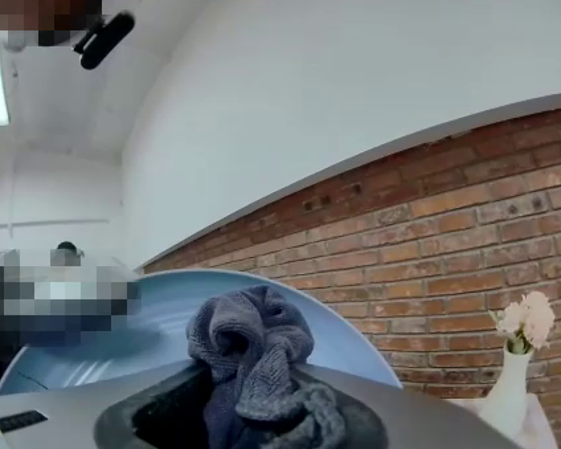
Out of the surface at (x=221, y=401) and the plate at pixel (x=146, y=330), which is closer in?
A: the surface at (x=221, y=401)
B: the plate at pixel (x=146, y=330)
A: the surface at (x=221, y=401)
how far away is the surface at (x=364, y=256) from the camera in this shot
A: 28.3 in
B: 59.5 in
A: 28.3 in
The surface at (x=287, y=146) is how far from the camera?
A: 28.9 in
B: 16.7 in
A: 28.9 in
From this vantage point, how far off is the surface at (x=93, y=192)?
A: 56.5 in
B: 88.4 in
B: 88.4 in
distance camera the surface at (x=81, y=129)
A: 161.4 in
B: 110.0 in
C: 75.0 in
C: 75.0 in
